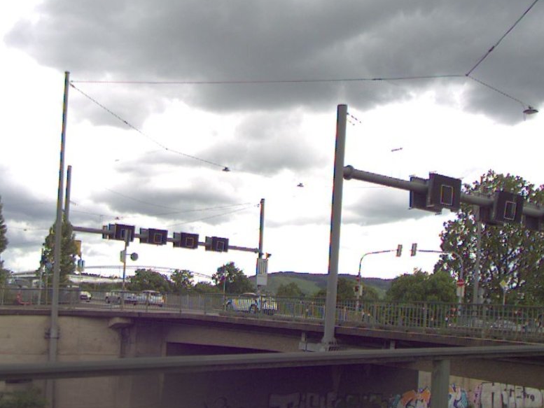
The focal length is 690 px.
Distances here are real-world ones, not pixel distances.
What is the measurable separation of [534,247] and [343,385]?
44.6 m

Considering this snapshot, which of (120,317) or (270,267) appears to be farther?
(270,267)

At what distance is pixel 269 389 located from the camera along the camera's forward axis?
137 feet

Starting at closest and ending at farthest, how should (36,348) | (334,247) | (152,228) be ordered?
1. (334,247)
2. (36,348)
3. (152,228)

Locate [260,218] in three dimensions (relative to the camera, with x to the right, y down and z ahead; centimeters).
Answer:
(-125, 134, 6505)

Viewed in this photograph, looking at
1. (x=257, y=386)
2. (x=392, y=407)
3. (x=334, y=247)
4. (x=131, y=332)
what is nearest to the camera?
(x=334, y=247)

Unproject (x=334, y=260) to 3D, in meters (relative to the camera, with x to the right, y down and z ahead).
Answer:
(2.21, 2.00, 25.59)

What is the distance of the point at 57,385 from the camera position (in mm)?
33557

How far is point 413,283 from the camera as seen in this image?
76014 mm

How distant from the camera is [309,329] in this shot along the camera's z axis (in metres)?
28.2

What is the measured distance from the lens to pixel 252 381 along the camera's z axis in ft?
135

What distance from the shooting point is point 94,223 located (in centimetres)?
5416

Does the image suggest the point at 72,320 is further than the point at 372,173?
Yes

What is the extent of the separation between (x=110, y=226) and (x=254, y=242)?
14754mm

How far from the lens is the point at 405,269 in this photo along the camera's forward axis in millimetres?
77078

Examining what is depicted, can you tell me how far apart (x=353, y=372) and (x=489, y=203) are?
19.0 meters

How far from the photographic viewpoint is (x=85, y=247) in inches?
2090

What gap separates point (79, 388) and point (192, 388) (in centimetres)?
695

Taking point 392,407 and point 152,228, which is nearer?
point 392,407

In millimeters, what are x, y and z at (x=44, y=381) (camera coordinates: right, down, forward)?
(-11510, 8572, 33113)

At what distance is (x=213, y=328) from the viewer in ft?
111

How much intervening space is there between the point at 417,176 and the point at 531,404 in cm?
3776

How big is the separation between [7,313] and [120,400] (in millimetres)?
7781
